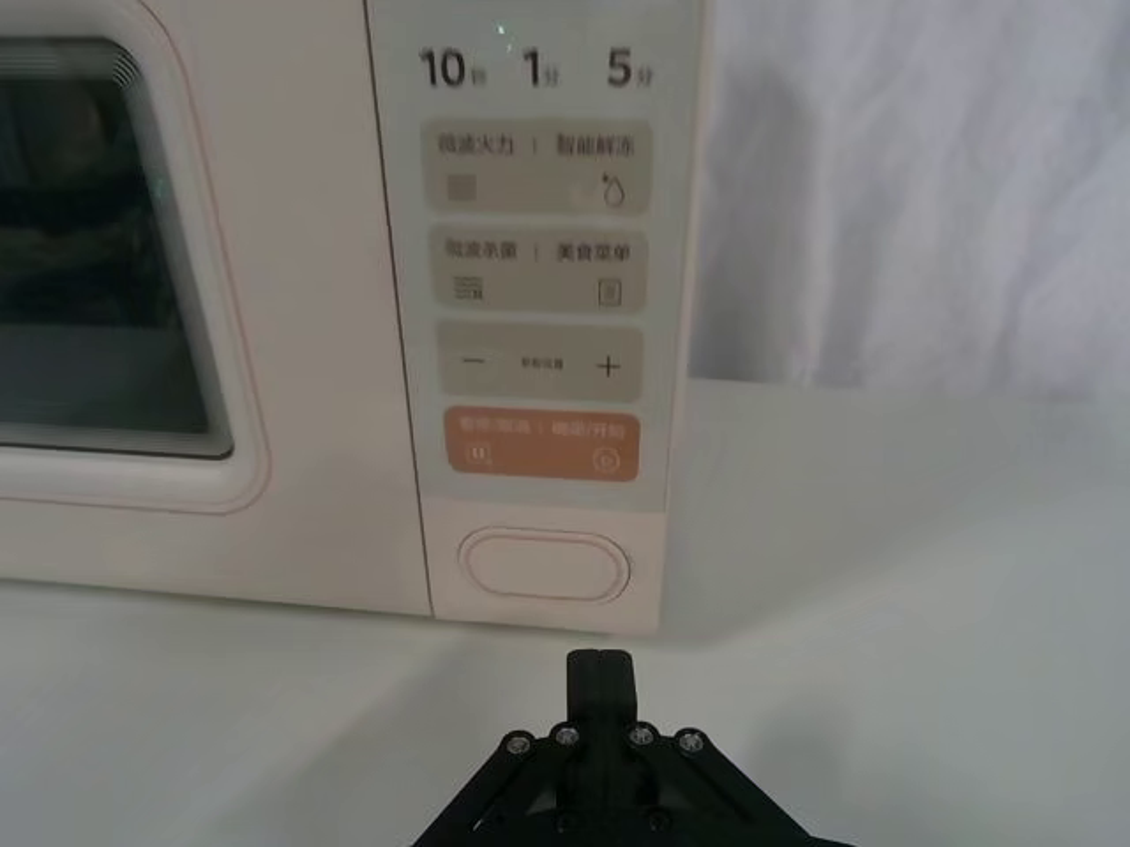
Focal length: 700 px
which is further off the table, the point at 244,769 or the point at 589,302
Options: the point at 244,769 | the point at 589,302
the point at 589,302
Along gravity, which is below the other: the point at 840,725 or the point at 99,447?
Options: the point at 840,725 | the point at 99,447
the point at 840,725
